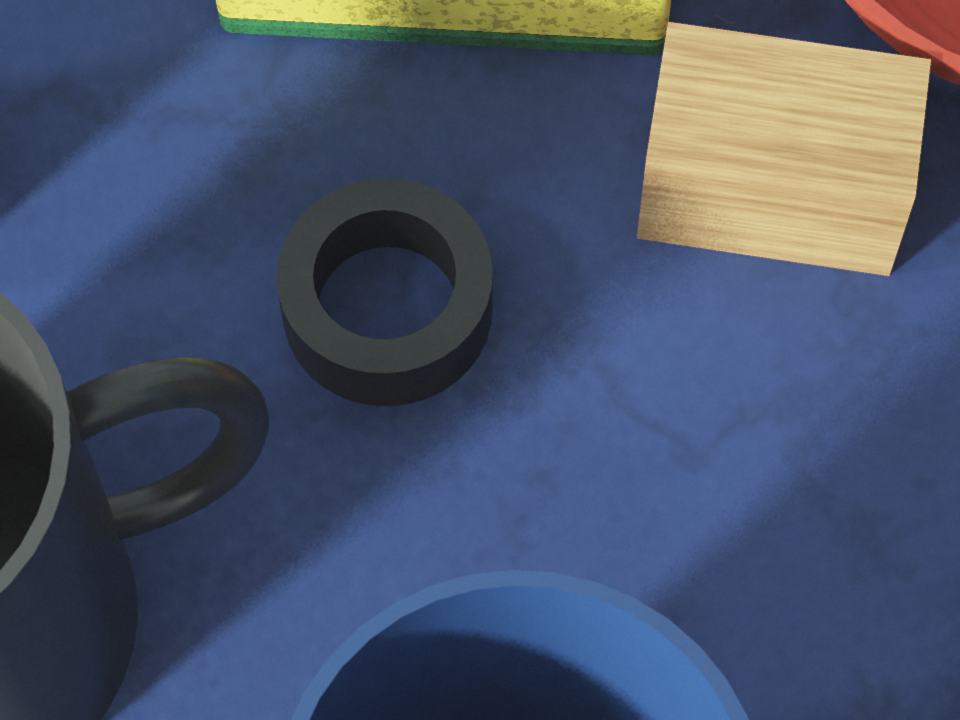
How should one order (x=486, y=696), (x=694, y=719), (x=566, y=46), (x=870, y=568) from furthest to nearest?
(x=566, y=46), (x=870, y=568), (x=486, y=696), (x=694, y=719)

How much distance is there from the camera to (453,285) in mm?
599

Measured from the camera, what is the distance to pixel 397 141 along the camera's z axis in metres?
0.62

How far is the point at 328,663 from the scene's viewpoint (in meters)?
0.47

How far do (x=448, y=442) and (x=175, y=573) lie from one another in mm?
68

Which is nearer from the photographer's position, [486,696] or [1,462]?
[486,696]

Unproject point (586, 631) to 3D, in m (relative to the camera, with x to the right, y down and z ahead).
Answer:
(0.020, 0.050, 0.482)

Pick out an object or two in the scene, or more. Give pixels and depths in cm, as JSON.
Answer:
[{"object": "mug", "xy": [83, 528], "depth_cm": 49.6}]

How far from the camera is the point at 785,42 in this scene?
581mm

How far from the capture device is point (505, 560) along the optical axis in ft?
1.89

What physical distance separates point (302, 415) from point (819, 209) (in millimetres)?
125

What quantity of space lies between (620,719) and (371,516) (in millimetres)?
97

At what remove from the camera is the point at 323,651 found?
56.7 cm

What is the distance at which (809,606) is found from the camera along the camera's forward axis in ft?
1.87

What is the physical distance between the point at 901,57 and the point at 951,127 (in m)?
0.04

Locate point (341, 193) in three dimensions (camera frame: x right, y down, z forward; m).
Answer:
(-0.031, -0.038, 0.590)

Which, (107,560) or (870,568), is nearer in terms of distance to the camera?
(107,560)

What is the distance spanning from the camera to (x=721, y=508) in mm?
580
